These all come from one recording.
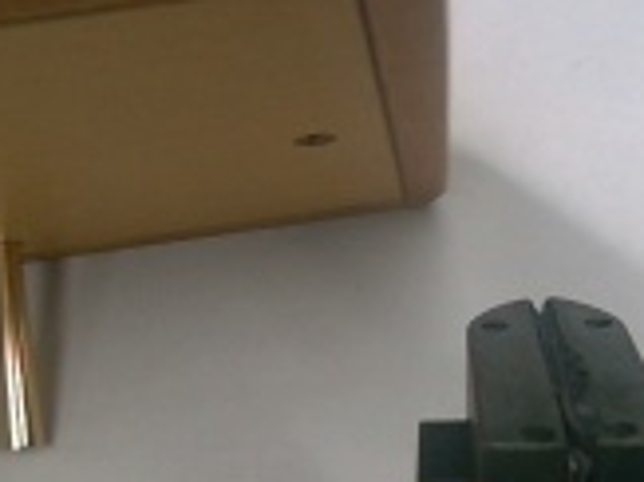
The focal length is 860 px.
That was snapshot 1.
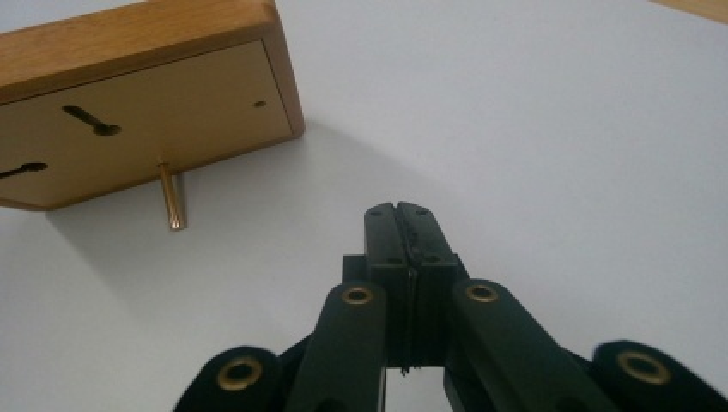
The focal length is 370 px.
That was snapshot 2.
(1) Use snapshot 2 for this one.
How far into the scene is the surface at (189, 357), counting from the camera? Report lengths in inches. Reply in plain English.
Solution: That's 7 inches.
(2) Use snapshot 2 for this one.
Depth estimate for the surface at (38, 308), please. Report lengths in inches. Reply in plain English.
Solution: The surface at (38, 308) sits about 8 inches away.
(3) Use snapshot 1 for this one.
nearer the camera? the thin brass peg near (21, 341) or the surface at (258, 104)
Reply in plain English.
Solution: The surface at (258, 104) is closest.
